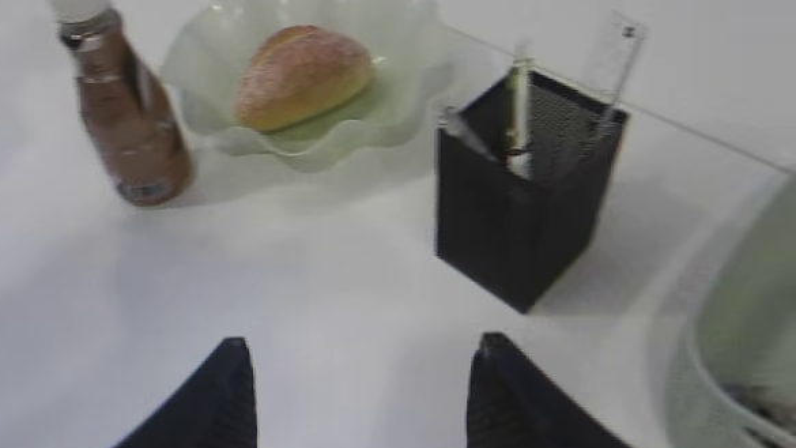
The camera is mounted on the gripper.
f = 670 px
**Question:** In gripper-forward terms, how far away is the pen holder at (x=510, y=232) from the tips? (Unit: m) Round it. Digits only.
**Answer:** 0.22

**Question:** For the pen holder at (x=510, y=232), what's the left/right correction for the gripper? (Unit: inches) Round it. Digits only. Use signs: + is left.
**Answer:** -3

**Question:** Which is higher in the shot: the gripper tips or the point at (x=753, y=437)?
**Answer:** the gripper tips

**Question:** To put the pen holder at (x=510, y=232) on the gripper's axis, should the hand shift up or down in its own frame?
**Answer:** down

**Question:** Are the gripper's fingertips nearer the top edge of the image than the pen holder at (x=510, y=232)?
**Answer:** no

